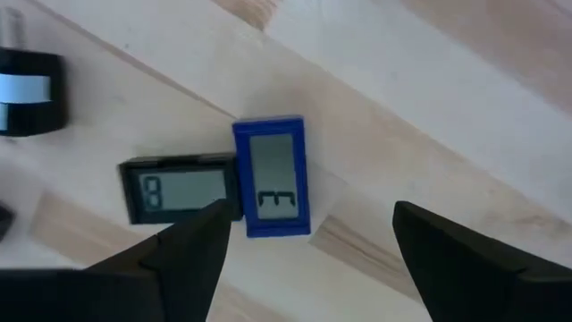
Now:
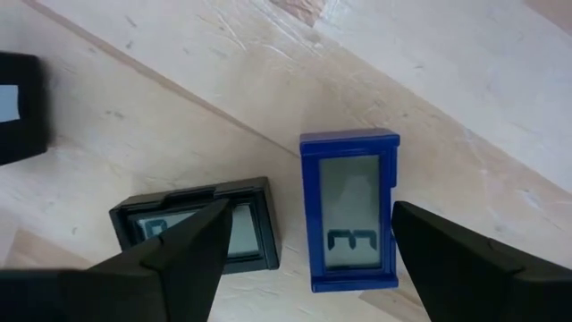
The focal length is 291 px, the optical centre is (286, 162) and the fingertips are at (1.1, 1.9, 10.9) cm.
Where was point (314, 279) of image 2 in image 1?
[249, 228]
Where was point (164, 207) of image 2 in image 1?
[158, 166]
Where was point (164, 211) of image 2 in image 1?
[158, 169]
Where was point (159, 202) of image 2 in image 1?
[155, 163]
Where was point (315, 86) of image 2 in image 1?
[265, 75]
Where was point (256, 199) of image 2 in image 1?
[228, 167]
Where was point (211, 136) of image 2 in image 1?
[189, 114]
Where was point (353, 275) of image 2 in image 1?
[278, 224]
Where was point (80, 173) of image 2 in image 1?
[91, 143]
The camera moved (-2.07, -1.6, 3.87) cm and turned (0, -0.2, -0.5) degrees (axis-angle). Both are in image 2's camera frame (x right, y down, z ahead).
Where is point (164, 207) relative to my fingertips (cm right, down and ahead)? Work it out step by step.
In image 1: (158, 166)
Lens distortion: small
Without the rotation = (158, 166) rotated by (0, 0.2, 0.5) degrees = (159, 165)
Disparity in y = 165 - 207 = -42 px
Pixels from centre = 165 - 162 = 3 px
Depth = (focal length · move down - pixels from centre · move ahead) / disparity = (291 · (-1.6) - 3 · 3.87) / (-42) = (-465.6 - 11.61) / (-42) = -477.21 / (-42) = 11.4 cm
Right of the camera = (x - centre x) · depth / focal length = (164 - 286) · 11.4 / 291 = -4.8 cm
Down from the camera = (y - centre y) · depth / focal length = (207 - 162) · 11.4 / 291 = 1.8 cm
From the fingertips = (right, down, depth) - fingertips = (-4.8, 1.8, 11.4) - (1.1, 1.9, 10.9) = (-5.9, -0.1, 0.5) cm
Would the fingertips close on that exact spot? no
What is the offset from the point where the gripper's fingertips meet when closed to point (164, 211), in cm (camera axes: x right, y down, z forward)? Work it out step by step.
In image 1: (158, 169)
Lens distortion: small
Without the rotation = (158, 169) rotated by (0, 0.2, 0.5) degrees = (159, 168)
Disparity in y = 168 - 211 = -43 px
Pixels from centre = 168 - 162 = 6 px
Depth = (focal length · move down - pixels from centre · move ahead) / disparity = (291 · (-1.6) - 6 · 3.87) / (-43) = (-465.6 - 23.22) / (-43) = -488.82 / (-43) = 11.4 cm
Right of the camera = (x - centre x) · depth / focal length = (164 - 286) · 11.4 / 291 = -4.8 cm
Down from the camera = (y - centre y) · depth / focal length = (211 - 162) · 11.4 / 291 = 1.9 cm
From the fingertips = (right, down, depth) - fingertips = (-4.8, 1.9, 11.4) - (1.1, 1.9, 10.9) = (-5.9, 0.0, 0.5) cm
Would the fingertips close on that exact spot? no
